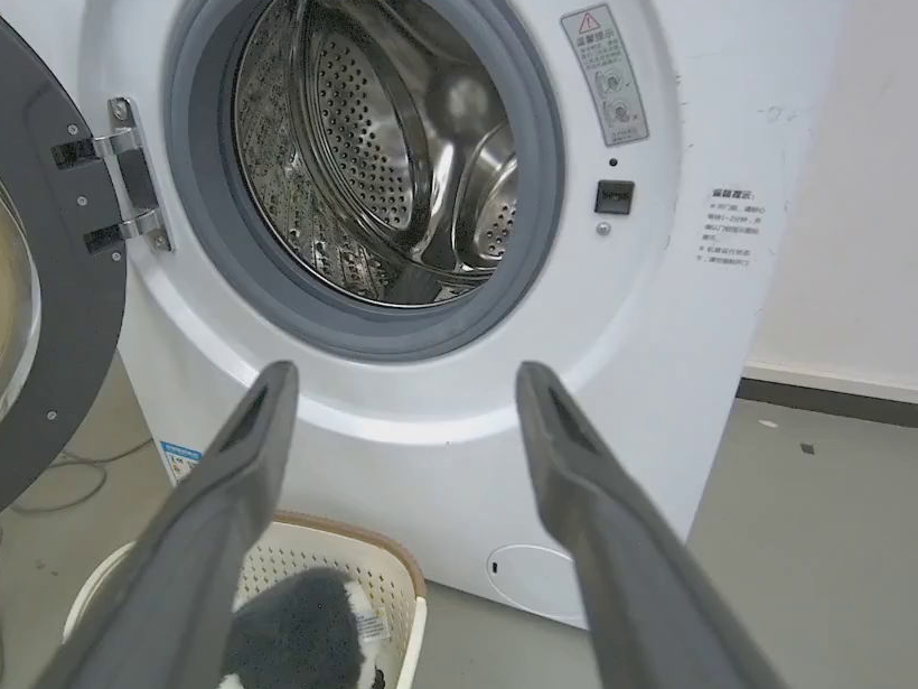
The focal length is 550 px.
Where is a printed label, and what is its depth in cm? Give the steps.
Location: (590, 25)
Edge pixels: (583, 10), (632, 141)
Apparent span = sqrt((632 - 583)**2 + (141 - 10)**2) = 140 px
True span ~ 8.3 cm
Depth = focal length * true span / apparent span = 550 * 8.3 / 140 = 32.6 cm
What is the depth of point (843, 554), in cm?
68.6
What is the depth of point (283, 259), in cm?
57.1
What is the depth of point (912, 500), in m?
0.748
